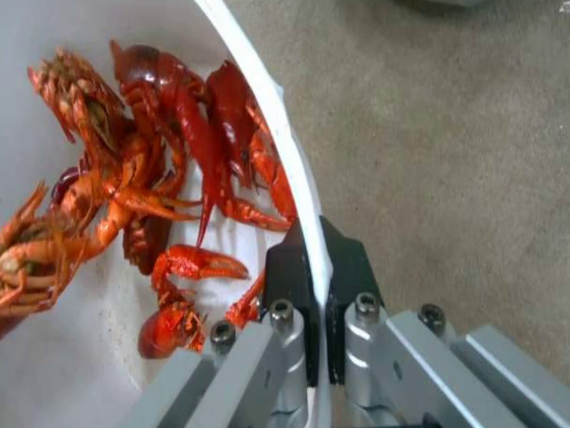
By my estimate, point (475, 169) is 62.8 cm from the camera.
The Euclidean distance from point (419, 137) to point (513, 42) measures 20.9 cm.
From the viewpoint of this photo, point (513, 42) is 57.8 cm away.
Comparing how far point (517, 144) and point (407, 272) are from the camera, the farther is point (407, 272).
The range from the camera to point (419, 137) is 67.7 cm.
The range from the camera to point (412, 37) is 65.8 cm.
